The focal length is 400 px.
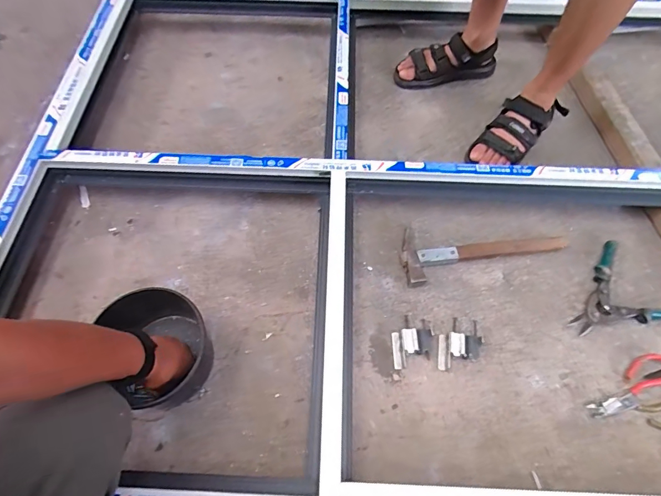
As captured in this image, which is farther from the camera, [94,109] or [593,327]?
[94,109]

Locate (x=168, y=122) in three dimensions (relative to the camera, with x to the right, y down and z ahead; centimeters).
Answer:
(-43.0, -33.3, 105.5)

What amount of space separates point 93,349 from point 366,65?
3.087ft

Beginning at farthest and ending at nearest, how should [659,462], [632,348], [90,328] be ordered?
[632,348] → [659,462] → [90,328]

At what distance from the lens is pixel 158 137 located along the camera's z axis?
3.414 feet

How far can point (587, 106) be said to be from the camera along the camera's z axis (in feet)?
3.033

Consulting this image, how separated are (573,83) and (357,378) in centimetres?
84.3

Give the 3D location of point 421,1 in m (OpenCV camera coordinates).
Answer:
(0.237, -0.641, 1.041)

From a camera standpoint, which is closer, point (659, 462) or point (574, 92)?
point (659, 462)

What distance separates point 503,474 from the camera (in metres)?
0.618

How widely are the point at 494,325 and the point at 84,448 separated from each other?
64.7 cm

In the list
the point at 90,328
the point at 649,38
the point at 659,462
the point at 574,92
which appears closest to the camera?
the point at 90,328

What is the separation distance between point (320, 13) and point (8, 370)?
1.219 metres

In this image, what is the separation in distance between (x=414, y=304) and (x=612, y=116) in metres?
0.643

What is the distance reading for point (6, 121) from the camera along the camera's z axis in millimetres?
1085

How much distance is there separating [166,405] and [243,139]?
0.632m

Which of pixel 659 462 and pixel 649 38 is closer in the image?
pixel 659 462

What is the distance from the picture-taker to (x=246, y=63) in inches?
45.65

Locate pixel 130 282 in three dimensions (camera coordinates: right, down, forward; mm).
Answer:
(-402, 70, 796)

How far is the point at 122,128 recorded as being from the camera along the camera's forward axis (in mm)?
1024

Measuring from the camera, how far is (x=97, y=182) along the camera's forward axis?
873mm

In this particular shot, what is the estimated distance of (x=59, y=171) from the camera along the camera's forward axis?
854mm

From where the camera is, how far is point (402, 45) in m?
1.161
